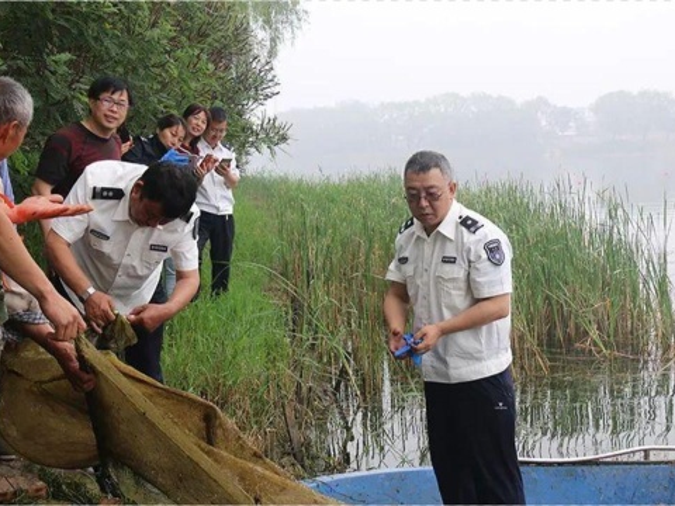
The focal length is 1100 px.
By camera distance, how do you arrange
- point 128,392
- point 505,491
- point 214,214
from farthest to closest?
point 214,214 > point 505,491 > point 128,392

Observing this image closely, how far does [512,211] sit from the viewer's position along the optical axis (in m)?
8.68

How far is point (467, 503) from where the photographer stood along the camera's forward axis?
345cm

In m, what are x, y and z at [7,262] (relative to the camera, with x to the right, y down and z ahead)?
(-0.69, 0.02, 2.30)

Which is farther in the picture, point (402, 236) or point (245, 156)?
point (245, 156)

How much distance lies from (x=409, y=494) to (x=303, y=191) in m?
10.4

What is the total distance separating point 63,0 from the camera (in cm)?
556

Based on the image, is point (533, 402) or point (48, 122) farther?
point (533, 402)

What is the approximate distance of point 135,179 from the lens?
3.65 m

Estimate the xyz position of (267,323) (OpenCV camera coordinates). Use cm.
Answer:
(-40, 41, 639)

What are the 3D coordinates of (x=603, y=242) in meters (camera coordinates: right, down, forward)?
(1.96, -0.08, 8.19)

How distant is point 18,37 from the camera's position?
564cm

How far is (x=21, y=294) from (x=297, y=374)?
3061 millimetres

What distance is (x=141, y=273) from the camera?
12.2ft

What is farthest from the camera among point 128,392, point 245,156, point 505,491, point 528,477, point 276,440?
point 245,156

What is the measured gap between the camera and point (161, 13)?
25.9 feet

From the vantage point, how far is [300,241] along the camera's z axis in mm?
8620

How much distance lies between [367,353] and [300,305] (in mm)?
1221

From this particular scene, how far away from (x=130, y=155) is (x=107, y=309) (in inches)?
101

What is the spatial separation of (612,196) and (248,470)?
610cm

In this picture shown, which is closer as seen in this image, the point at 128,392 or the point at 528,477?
the point at 128,392

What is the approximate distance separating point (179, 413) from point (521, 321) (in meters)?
4.52

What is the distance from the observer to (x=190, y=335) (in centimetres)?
565
